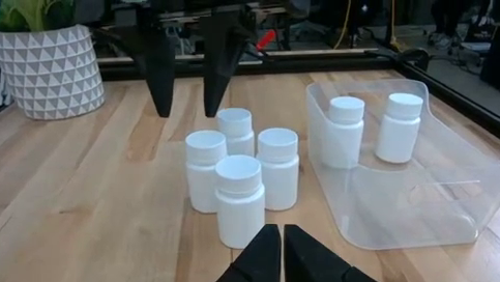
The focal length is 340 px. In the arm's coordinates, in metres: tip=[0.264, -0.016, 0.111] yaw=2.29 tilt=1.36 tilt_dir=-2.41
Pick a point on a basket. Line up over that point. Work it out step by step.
Basket: at (444, 202)
Going straight down, the gripper lands: below the picture
Error right in the picture ≈ 0.124 m
Error up in the picture ≈ 0.119 m
Picture right, in the arm's axes = (cos(yaw), sin(yaw)) = (cos(2.29), sin(2.29)) = (-0.659, 0.752)
Picture up, in the arm's axes = (-sin(yaw), cos(yaw)) = (-0.752, -0.659)
Move = error right · picture right + error up · picture up = 0.124 · (-0.659, 0.752) + 0.119 · (-0.752, -0.659) = (-0.171, 0.015) m
Target = tip + move = (0.264, -0.016) + (-0.171, 0.015) = (0.093, -0.001) m
Distance to move = √((-0.171)² + 0.015²) = 0.172 m
Already lined up (within 0.02 m)? 0.172 ≥ 0.02, so no
